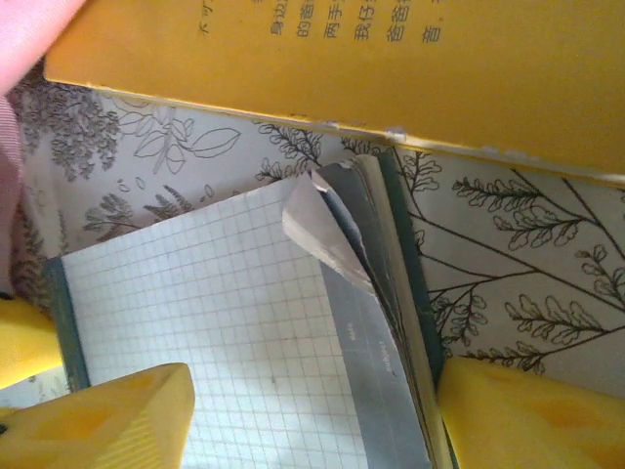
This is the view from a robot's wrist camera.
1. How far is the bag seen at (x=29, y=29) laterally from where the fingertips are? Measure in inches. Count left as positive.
3.5
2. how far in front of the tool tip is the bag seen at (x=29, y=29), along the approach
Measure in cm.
6.2
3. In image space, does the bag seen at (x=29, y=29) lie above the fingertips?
yes
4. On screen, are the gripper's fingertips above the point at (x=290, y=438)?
yes
